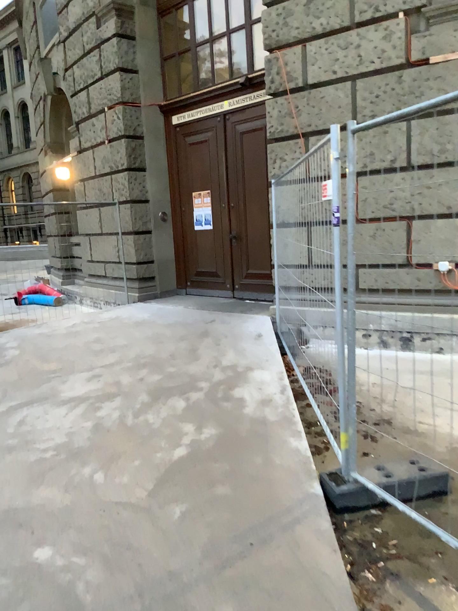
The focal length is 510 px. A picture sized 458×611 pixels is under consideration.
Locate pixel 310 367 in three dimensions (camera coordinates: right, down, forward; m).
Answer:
(0.60, 0.51, 3.73)

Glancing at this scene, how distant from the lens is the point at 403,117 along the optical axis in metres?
2.14

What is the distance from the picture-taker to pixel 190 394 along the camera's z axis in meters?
4.08

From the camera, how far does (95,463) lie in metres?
3.08

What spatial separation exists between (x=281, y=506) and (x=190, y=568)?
60 cm

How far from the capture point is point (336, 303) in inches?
103

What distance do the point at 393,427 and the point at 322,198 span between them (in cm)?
174

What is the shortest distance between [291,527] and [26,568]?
119 cm

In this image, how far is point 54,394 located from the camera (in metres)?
4.24

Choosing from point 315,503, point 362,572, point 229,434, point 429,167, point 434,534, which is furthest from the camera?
point 229,434

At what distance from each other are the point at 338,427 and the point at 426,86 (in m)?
1.74

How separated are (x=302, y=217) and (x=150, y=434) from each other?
70.6 inches

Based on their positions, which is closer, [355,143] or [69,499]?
[355,143]

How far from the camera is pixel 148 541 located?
2.33m

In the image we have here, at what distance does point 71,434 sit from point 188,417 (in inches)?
31.9

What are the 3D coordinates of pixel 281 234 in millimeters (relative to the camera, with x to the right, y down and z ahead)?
(406, -493, 3846)

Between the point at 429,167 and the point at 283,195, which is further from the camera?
the point at 283,195

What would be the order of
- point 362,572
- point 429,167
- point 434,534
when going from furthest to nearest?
point 434,534, point 362,572, point 429,167

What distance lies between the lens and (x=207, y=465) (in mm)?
2971

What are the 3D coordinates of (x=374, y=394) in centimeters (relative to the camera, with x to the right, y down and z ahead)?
(116, 75, 399)

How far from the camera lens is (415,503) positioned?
2678mm

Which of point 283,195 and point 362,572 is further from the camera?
point 283,195

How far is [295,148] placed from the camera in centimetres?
327
